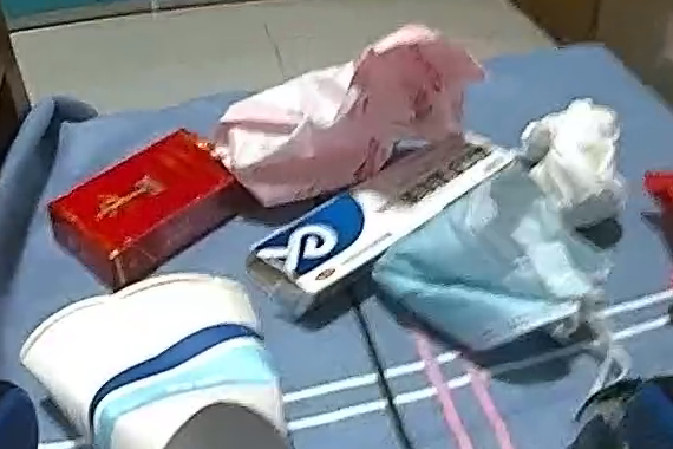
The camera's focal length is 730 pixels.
Operator: If the arm must stay on the far side of the white tissue wad located at (579, 151) from the tipped paper cup located at (171, 399), which side of the white tissue wad located at (579, 151) should it be on, right or left?
Robot: right
Operator: Does moving the face mask located at (478, 275) a short way to the right in the image take it farther from the tipped paper cup located at (171, 399)?
Robot: yes
Operator: If a divider were set up midway between the face mask located at (478, 275) and the white tissue wad located at (579, 151), which compartment would the white tissue wad located at (579, 151) end up in, from the camera's view: right or left?
Robot: right
Operator: Would the white tissue wad located at (579, 151) take up more of the picture if it were relocated to the tipped paper cup located at (171, 399)'s position?
Robot: yes
